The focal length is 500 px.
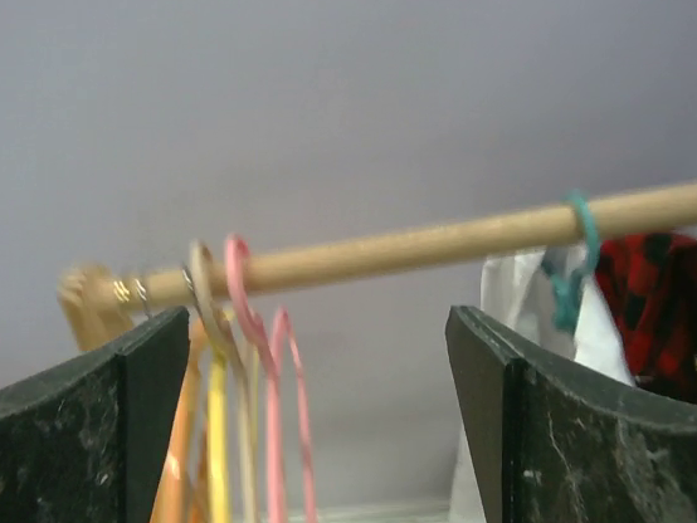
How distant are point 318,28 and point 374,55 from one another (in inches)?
2.77

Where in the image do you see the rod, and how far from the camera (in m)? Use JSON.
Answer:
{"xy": [439, 242], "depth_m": 0.330}

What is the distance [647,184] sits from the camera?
66.8 centimetres

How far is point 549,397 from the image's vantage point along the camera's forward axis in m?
0.082

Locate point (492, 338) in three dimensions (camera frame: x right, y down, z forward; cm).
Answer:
(3.2, 1.7, 11.1)

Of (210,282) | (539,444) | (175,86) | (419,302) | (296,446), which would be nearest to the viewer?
(539,444)

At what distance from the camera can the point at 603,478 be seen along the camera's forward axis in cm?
6.5

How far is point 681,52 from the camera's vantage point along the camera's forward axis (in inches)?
23.79

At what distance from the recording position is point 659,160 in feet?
2.155

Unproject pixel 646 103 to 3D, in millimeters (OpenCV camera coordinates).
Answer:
(378, -201, 626)

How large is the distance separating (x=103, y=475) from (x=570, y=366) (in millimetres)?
91

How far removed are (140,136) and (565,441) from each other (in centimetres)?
60.2

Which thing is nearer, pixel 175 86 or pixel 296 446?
pixel 175 86

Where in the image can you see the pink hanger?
(271, 439)

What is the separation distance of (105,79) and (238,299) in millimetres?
371

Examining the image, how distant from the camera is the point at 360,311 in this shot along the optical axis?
2.164 feet

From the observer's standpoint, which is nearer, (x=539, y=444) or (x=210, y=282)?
(x=539, y=444)

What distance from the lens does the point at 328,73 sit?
57.2 cm

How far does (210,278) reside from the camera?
343mm
